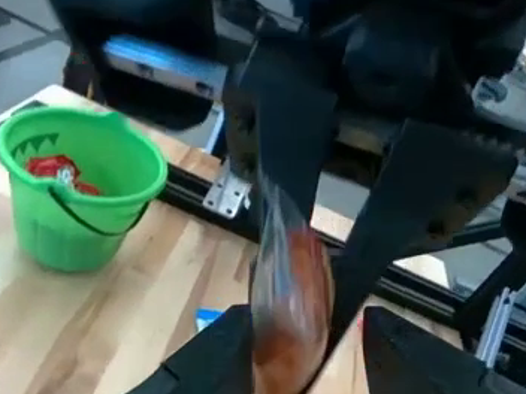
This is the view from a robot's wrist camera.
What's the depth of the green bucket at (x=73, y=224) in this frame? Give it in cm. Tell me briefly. Approximately 46.3 centimeters.
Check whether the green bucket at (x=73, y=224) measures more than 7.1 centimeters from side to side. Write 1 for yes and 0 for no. 1
